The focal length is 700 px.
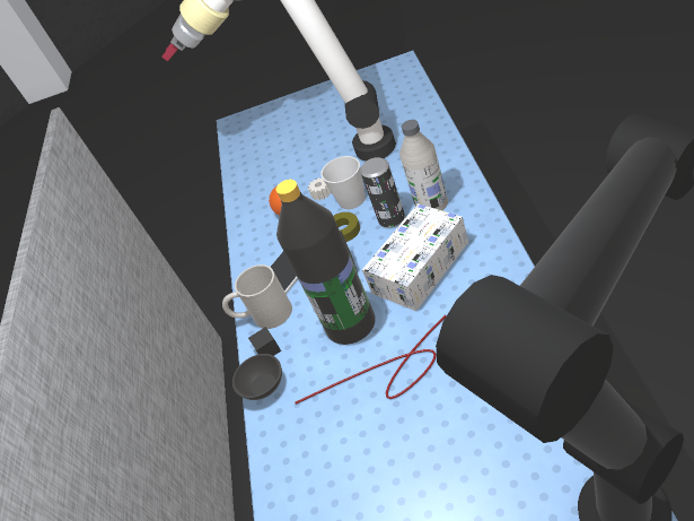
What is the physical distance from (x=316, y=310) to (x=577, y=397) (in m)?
0.690

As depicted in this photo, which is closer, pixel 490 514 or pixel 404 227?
pixel 490 514

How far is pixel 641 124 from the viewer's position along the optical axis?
823mm

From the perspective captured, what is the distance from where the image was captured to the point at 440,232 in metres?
1.176

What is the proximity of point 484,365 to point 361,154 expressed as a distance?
105.7 cm

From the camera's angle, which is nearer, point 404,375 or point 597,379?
point 597,379

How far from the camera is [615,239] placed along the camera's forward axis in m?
0.580

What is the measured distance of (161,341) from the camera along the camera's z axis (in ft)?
5.913

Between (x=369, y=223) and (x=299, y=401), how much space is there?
397 millimetres

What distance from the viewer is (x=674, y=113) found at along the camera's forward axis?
2422 mm

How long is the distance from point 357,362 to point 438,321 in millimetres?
147

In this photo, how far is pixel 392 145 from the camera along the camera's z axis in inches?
57.60

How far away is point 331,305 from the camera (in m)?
1.084

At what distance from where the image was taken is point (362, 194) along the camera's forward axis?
137.8 cm

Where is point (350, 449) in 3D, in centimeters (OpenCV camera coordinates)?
(0.5, 27.5, 102.0)

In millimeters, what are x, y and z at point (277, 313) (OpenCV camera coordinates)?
(-120, 91, 1210)

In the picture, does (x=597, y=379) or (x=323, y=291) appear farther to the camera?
(x=323, y=291)
